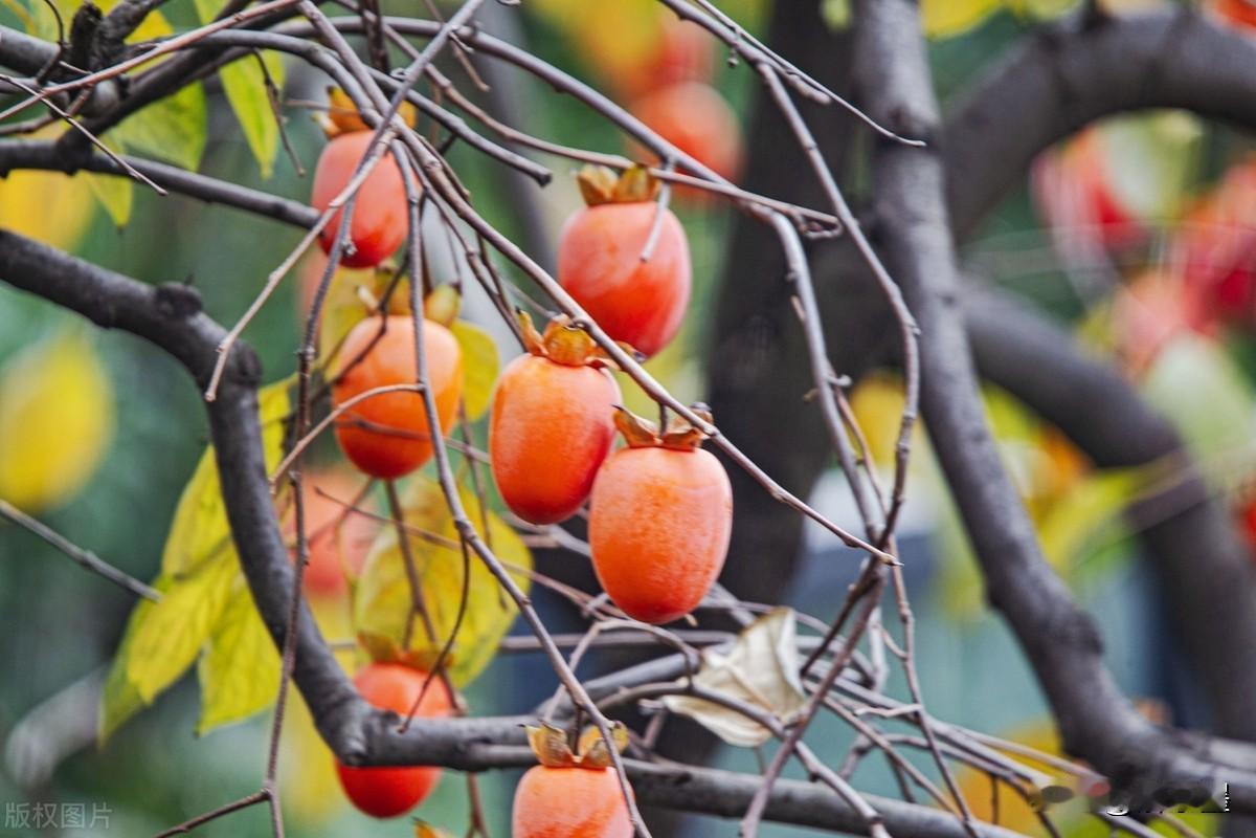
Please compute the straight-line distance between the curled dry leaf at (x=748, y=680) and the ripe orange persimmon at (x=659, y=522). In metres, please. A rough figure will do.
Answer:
0.15 metres
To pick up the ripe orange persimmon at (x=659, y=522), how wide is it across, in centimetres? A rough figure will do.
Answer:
5 centimetres
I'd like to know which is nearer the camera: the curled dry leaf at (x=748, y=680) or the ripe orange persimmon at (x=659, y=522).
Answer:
the ripe orange persimmon
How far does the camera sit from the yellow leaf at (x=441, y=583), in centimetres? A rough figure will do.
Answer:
97 centimetres
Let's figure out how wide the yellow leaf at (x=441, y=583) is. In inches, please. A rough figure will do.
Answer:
3 inches
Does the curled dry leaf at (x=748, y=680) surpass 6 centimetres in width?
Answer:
no
